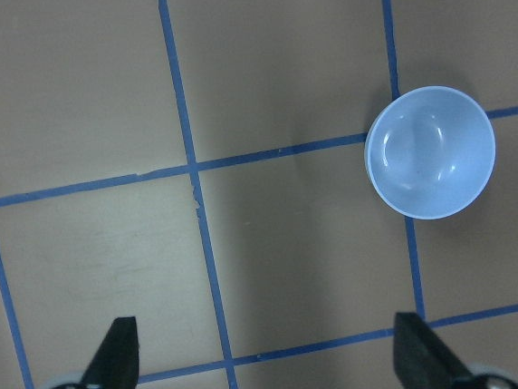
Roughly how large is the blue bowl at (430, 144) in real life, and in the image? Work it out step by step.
True size: about 13.0 cm
Edge pixels: (372, 182), (490, 123)
Size in pixels = sqrt((490 - 372)^2 + (182 - 123)^2) = 132 px
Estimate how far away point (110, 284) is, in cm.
48.8
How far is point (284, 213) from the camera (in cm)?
48.6
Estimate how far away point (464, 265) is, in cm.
50.5
